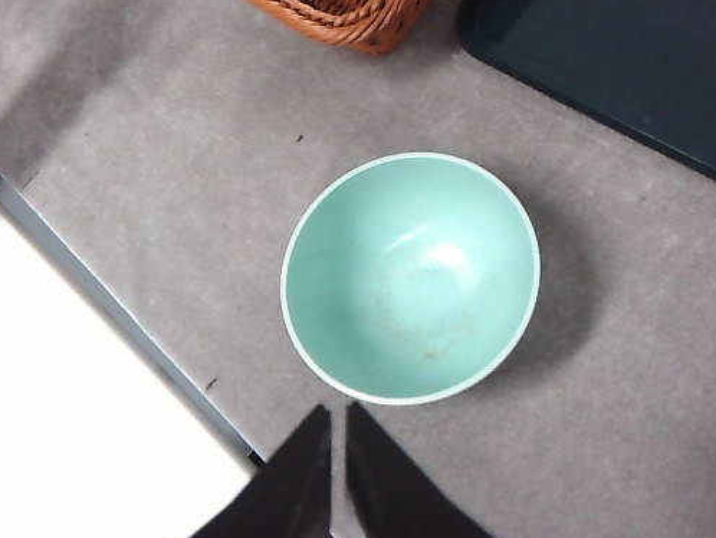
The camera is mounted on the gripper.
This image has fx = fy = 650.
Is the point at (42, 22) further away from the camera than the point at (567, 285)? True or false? True
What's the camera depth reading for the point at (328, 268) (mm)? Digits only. 331
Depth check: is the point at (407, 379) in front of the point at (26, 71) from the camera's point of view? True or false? True
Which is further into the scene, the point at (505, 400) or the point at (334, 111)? point at (334, 111)
